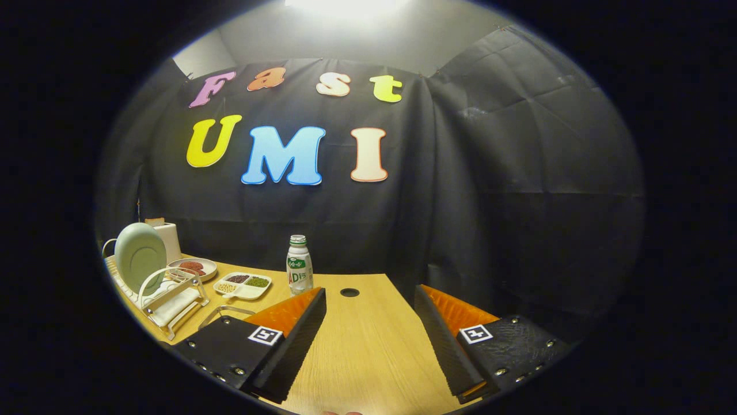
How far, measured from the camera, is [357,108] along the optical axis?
797 mm

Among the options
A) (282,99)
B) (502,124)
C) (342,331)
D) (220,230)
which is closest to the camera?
(342,331)

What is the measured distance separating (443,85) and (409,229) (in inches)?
34.38

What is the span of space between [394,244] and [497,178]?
537 mm

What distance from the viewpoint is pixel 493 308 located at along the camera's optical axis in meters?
0.487

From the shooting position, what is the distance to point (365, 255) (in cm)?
81.1

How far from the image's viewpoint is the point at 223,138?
60.9 cm

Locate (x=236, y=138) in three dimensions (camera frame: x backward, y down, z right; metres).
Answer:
(-0.632, -0.410, -0.635)

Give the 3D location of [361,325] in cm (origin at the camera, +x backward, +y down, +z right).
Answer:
(-33.4, 26.7, -2.5)

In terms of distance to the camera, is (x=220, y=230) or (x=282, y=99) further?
(x=282, y=99)

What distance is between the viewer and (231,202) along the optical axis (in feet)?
2.096

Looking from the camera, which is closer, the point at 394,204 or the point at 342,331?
the point at 342,331

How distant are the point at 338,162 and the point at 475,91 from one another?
71.2 cm

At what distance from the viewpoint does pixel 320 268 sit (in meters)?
0.758

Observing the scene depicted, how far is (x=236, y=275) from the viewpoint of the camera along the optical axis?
451 mm

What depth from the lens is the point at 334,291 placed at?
50.1cm

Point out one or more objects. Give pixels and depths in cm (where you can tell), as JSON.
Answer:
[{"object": "small white bottle", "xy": [299, 265], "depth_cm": 38.0}, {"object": "basket", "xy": [224, 312]}, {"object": "wooden table", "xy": [368, 351], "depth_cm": 24.1}, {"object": "pale green plate", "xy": [140, 255]}, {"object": "white dish rack", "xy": [167, 297]}]

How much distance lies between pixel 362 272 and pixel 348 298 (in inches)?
13.48
